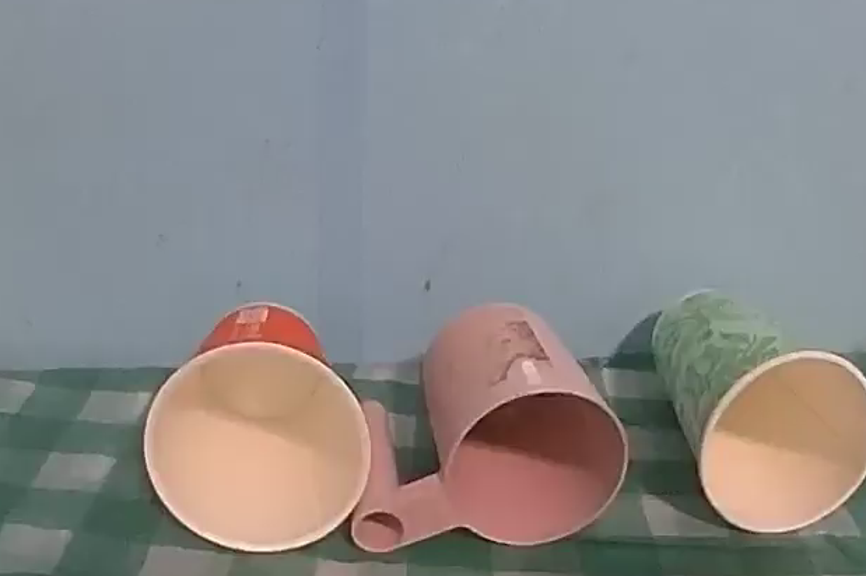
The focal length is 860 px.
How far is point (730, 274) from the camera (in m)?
0.487
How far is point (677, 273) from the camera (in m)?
0.483
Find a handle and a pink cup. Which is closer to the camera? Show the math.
Handle: pixel (393, 513), depth ~ 33.5 cm
Pink cup: pixel (533, 450), depth ~ 37.0 cm
Depths: 33.5 < 37.0
Closer to the camera: handle
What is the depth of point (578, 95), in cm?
42.9
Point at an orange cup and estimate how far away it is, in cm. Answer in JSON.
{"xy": [253, 438], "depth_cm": 37.0}
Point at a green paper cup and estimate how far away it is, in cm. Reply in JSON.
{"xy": [782, 425], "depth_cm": 37.7}
